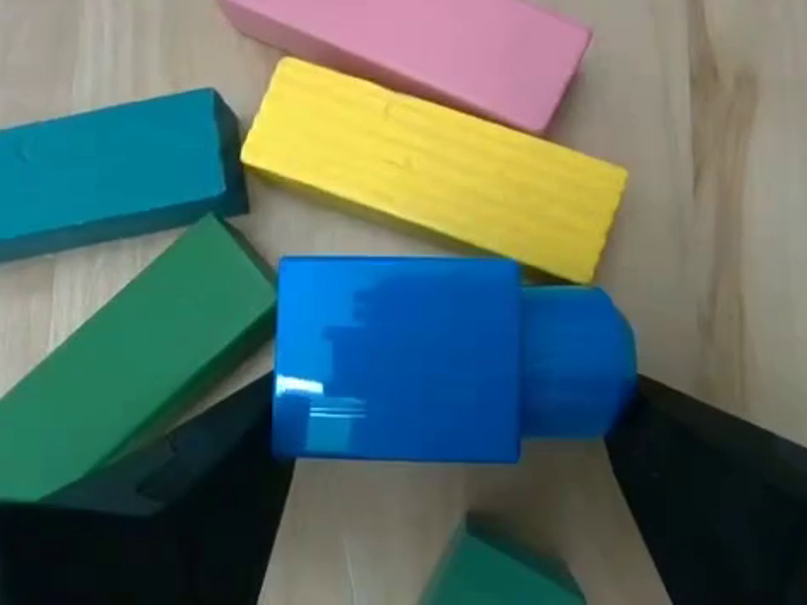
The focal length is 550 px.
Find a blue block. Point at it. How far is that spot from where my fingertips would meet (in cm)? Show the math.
Where the fingertips would meet: at (449, 400), depth ≈ 11.0 cm
Blue block: at (400, 347), depth ≈ 8.1 cm
Ahead = object depth - fingertip depth = 8.1 - 11.0 = -2.9 cm
Right of the fingertips ≈ -1.0 cm
Down from the fingertips ≈ -1.3 cm
Total distance = sqrt(ahead^2 + right^2 + down^2) = sqrt((-2.9)^2 + (-1.0)^2 + (-1.3)^2) = 3.3 cm
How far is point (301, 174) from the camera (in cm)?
10.3
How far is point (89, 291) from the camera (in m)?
0.12
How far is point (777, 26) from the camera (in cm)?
11.2
